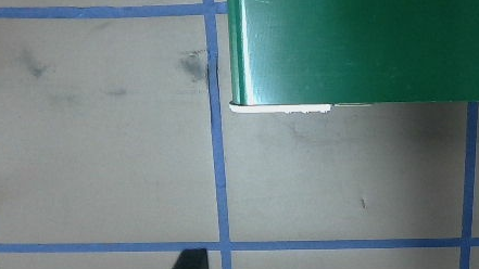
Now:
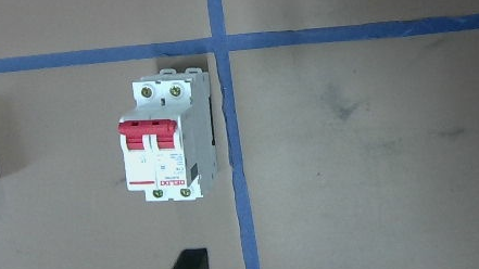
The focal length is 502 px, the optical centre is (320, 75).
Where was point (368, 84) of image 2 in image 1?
[54, 51]
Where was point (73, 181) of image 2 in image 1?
out of view
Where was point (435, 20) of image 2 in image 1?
[100, 8]
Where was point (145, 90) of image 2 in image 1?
out of view
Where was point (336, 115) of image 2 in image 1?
[31, 73]
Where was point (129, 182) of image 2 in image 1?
out of view
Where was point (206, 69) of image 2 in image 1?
out of view
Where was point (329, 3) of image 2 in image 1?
out of view
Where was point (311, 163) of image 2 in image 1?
[13, 107]
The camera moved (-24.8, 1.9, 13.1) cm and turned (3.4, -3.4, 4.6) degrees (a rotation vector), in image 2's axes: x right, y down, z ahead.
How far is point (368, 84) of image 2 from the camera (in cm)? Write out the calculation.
Same point in image 1: (54, 51)
Lens distortion: small
Corrected for the turn = (54, 51) rotated by (-3.4, 3.4, -4.6) degrees = (91, 101)
Shift in x = 91 - 368 = -277 px
Pixels from centre = 91 - 320 = -229 px
Depth = (focal length * move right - pixels from centre * move ahead) / shift = (502 * (-24.8) - (-229) * 13.1) / (-277) = (-12449.6 - (-2999.9)) / (-277) = -9449.7 / (-277) = 34.1 cm
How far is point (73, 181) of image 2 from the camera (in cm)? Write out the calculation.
Same point in image 1: out of view, so can't triangulate
Depth: about 36.1 cm
